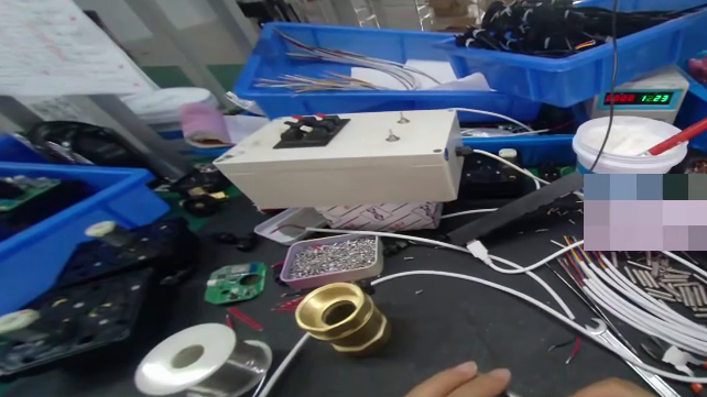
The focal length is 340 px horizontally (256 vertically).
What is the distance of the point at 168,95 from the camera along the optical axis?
2.423ft

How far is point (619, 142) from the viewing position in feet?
1.14

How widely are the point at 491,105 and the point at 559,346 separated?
1.475 feet

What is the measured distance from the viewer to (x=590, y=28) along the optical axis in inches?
15.13

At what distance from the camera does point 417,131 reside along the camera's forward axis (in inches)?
13.03

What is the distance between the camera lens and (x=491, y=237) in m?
0.38

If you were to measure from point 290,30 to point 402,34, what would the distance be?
0.603 feet

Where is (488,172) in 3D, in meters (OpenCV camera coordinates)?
(0.169, -0.046, 0.430)

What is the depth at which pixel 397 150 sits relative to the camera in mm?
309

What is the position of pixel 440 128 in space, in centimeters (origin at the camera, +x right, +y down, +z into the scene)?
(7.8, -9.0, 32.6)

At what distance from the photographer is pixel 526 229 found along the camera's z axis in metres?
0.37

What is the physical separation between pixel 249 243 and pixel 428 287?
23.6cm

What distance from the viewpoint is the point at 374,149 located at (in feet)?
1.05

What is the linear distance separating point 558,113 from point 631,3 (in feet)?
1.18

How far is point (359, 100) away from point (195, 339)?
38.4 centimetres

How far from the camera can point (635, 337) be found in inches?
8.77

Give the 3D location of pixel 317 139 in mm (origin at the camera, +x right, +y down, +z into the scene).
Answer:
(-28, -72, 361)
